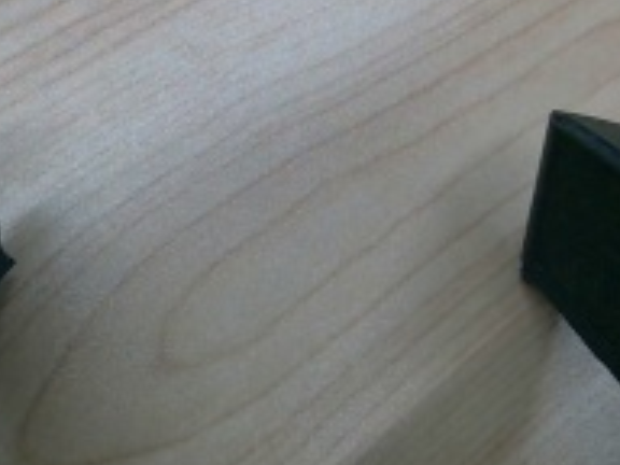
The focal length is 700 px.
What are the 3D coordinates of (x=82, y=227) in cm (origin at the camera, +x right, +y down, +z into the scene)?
(-3.4, -0.1, 10.2)

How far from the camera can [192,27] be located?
116 millimetres

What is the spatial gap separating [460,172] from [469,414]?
1.44 inches

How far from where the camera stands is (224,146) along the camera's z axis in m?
0.110

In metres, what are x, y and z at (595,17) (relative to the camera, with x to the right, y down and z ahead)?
(0.050, -0.038, 0.128)

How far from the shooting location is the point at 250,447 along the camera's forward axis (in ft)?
0.312

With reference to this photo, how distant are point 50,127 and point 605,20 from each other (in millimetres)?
97

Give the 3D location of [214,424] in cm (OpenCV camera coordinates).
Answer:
(-1.3, 2.6, 9.5)

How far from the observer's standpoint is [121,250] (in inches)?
4.01

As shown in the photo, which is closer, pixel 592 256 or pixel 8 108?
pixel 592 256

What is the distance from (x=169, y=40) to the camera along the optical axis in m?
0.115

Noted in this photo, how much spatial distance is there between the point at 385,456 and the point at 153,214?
4.7 cm

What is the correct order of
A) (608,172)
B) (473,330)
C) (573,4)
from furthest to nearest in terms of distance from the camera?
(573,4) > (473,330) > (608,172)

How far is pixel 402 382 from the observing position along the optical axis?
10.1cm

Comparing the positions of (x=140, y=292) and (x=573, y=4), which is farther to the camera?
(x=573, y=4)

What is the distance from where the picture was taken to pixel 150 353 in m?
0.097

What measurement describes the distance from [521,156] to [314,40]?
0.126 feet

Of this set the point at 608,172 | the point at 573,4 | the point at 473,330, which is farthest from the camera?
the point at 573,4

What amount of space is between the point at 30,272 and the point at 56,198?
0.040ft

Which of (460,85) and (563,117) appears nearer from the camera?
(563,117)

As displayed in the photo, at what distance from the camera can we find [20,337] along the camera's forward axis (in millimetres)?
96

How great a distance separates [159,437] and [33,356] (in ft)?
0.068

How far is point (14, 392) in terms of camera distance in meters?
0.093
